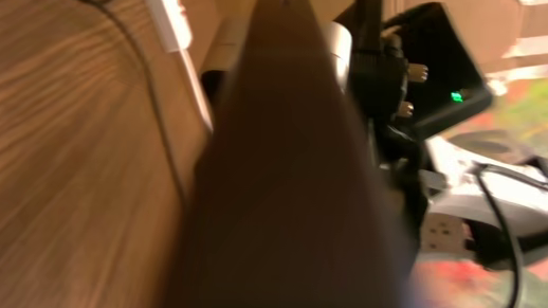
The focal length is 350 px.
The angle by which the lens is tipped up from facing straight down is 81 degrees.
